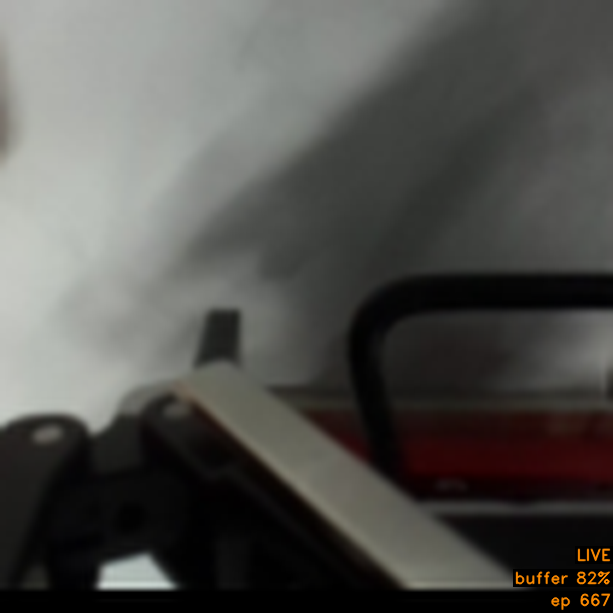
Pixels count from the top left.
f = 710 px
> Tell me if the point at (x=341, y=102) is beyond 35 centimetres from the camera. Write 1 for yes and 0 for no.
0
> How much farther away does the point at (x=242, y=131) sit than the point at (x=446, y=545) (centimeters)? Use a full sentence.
Compared with the point at (x=446, y=545), the point at (x=242, y=131) is farther from the lens by 10.0 centimetres.
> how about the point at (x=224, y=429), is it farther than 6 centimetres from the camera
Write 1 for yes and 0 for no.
1
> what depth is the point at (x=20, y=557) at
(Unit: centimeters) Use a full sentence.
The point at (x=20, y=557) lies at roughly 8.2 centimetres from the camera.
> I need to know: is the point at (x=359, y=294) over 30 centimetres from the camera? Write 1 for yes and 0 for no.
0
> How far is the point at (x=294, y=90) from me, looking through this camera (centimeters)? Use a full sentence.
Along the camera's viewing axis, the point at (x=294, y=90) is 17.6 centimetres out.
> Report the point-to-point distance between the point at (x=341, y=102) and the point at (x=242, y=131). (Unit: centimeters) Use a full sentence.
Between the point at (x=341, y=102) and the point at (x=242, y=131), the distance is 2.7 centimetres.
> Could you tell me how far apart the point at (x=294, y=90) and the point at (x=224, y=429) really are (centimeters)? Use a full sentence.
The direct distance between the point at (x=294, y=90) and the point at (x=224, y=429) works out to 10.4 centimetres.
